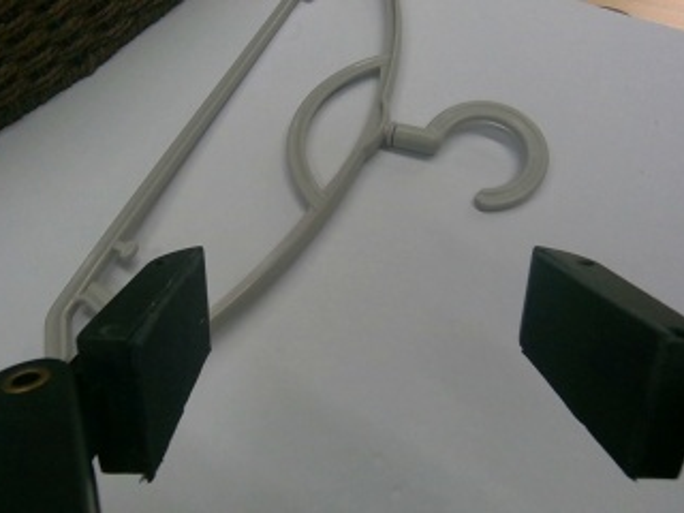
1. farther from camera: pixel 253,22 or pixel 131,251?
pixel 253,22
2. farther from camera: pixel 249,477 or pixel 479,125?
pixel 479,125
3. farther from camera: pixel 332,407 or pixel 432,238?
pixel 432,238
